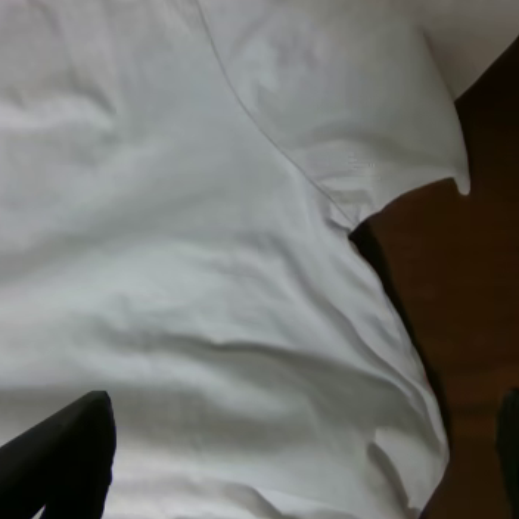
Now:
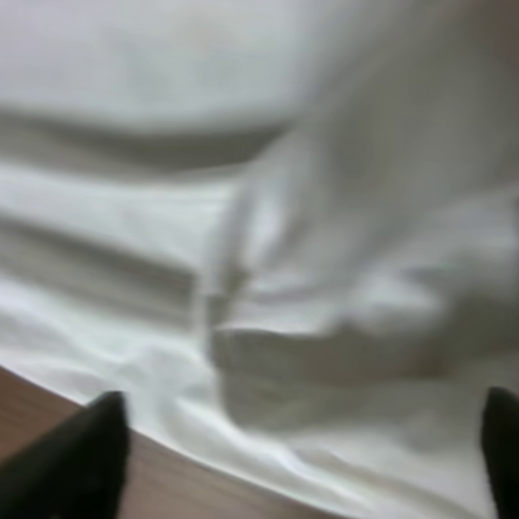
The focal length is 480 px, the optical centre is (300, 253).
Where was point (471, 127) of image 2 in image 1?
[227, 356]
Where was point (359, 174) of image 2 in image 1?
[172, 396]
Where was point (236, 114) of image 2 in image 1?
[93, 375]
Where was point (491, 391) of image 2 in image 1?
on the gripper
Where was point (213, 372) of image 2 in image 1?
out of view
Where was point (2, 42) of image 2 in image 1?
out of view
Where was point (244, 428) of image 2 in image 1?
out of view
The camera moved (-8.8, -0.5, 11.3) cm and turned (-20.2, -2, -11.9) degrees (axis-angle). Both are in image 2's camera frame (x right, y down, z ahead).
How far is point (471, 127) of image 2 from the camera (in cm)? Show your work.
Match in image 1: (227, 356)
Lens distortion: small
With the camera's turn undone = (227, 356) rotated by (20.2, 2, 11.9) degrees = (243, 171)
Disparity in x = 243 − 471 = -228 px
Pixels from centre = 243 − 300 = -57 px
Depth = (focal length × move right − pixels from centre × move ahead) ÷ disparity = (480 × (-8.8) − (-57) × 11.3) ÷ (-228) = (-4224 − (-644.1)) ÷ (-228) = -3579.9 ÷ (-228) = 15.7 cm
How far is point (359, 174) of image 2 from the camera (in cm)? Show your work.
Match in image 1: (172, 396)
Lens distortion: small
With the camera's turn undone = (172, 396) rotated by (20.2, 2, 11.9) degrees = (185, 197)
Disparity in x = 185 − 359 = -174 px
Pixels from centre = 185 − 300 = -115 px
Depth = (focal length × move right − pixels from centre × move ahead) ÷ disparity = (480 × (-8.8) − (-115) × 11.3) ÷ (-174) = (-4224 − (-1299.5)) ÷ (-174) = -2924.5 ÷ (-174) = 16.8 cm
